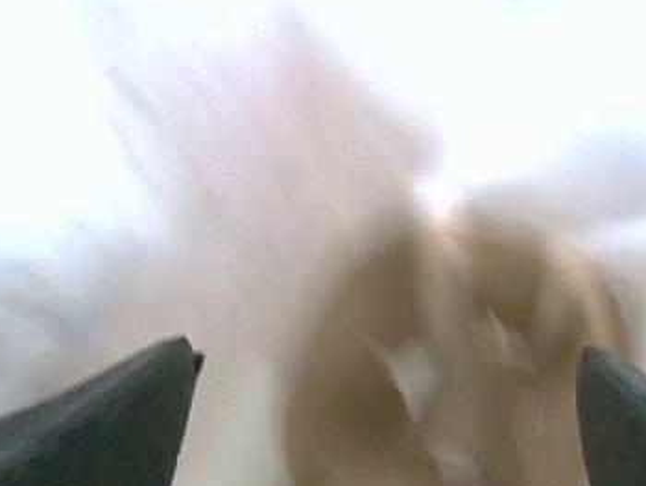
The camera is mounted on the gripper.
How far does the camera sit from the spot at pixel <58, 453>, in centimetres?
The spot at pixel <58, 453> lies at roughly 9.8cm from the camera.
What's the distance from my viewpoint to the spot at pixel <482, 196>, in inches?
From where the picture was taken, the spot at pixel <482, 196> is about 12.7in away.
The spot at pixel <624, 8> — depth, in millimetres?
From the lens, the spot at pixel <624, 8> is about 312mm away.
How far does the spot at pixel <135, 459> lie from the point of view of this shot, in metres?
The camera is separated from the spot at pixel <135, 459> by 0.124m.
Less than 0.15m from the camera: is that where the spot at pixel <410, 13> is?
No
